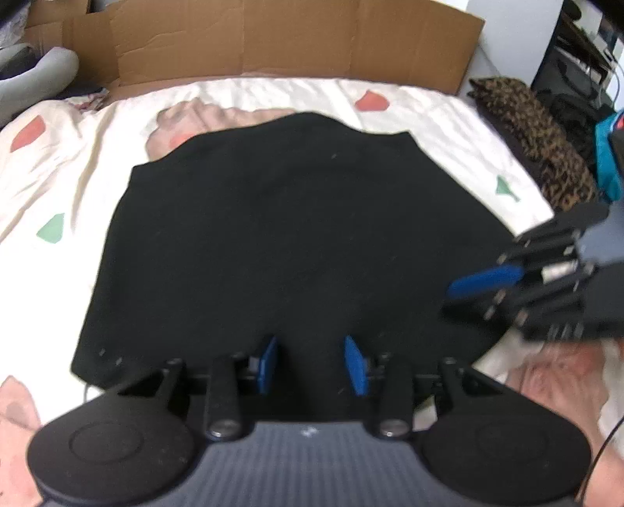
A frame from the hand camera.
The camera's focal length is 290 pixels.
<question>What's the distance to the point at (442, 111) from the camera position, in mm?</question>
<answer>About 391 millimeters</answer>
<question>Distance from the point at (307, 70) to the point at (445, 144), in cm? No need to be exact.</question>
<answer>About 31 centimeters</answer>
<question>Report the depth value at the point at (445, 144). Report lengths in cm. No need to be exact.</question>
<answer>About 35 centimeters</answer>
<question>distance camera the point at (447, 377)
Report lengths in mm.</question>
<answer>About 79 millimeters</answer>
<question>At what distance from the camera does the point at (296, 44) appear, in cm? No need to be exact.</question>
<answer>About 41 centimeters</answer>
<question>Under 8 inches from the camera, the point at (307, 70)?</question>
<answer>Nope</answer>
